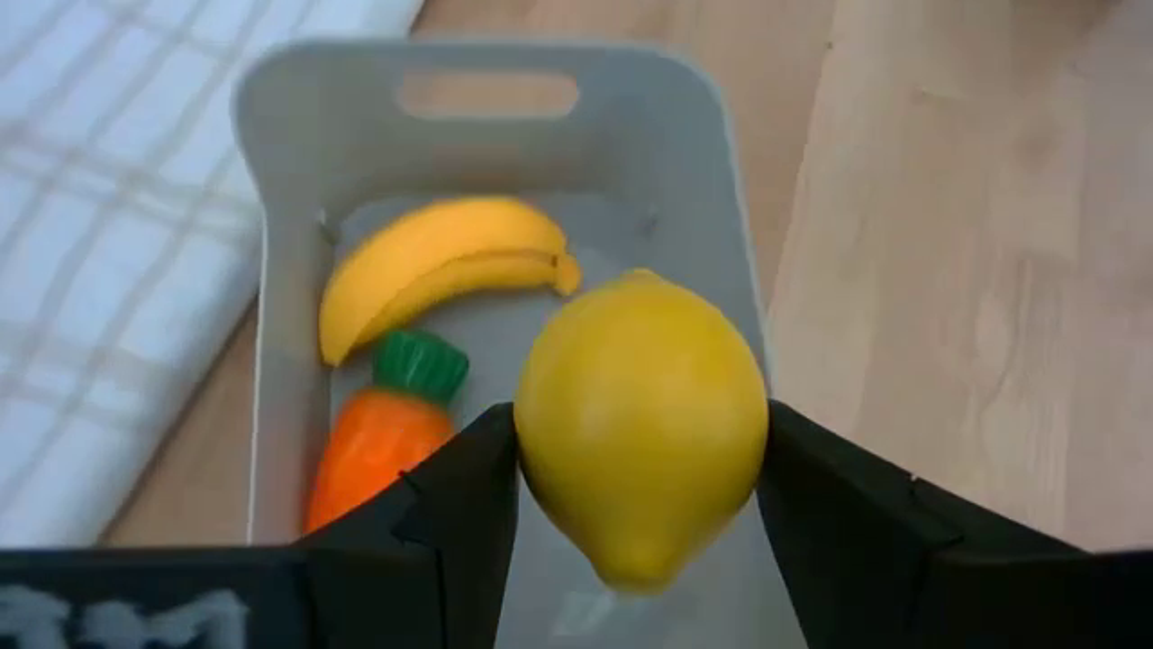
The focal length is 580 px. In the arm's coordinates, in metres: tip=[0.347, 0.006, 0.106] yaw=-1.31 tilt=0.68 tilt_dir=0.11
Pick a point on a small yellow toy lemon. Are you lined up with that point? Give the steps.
Small yellow toy lemon: pixel (644, 419)
Where the gripper would land if it went straight down: (636, 427)
Error right in the picture ≈ -0.005 m
Error up in the picture ≈ -0.004 m
Picture right, in the arm's axes = (cos(yaw), sin(yaw)) = (cos(-1.31), sin(-1.31)) = (0.258, -0.966)
Picture up, in the arm's axes = (-sin(yaw), cos(yaw)) = (0.966, 0.258)
Move = error right × picture right + error up × picture up = -0.005 × (0.258, -0.966) + (-0.004) × (0.966, 0.258) = (-0.005, 0.004) m
New position = tip + move = (0.347, 0.006) + (-0.005, 0.004) = (0.342, 0.010) m
Distance to move = √((-0.005)² + 0.004²) = 0.006 m
Lined up (within 0.02 m)? 0.006 < 0.02, so yes
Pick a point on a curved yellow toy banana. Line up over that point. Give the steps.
Curved yellow toy banana: pixel (436, 269)
Where the gripper would land if it went straight down: (636, 427)
Error right in the picture ≈ -0.050 m
Error up in the picture ≈ 0.062 m
Picture right, in the arm's axes = (cos(yaw), sin(yaw)) = (cos(-1.31), sin(-1.31)) = (0.258, -0.966)
Picture up, in the arm's axes = (-sin(yaw), cos(yaw)) = (0.966, 0.258)
Move = error right × picture right + error up × picture up = -0.050 × (0.258, -0.966) + 0.062 × (0.966, 0.258) = (0.047, 0.064) m
New position = tip + move = (0.347, 0.006) + (0.047, 0.064) = (0.394, 0.070) m
Distance to move = √(0.047² + 0.064²) = 0.079 m
Lined up before the move (within 0.02 m)? 0.079 ≥ 0.02, so no
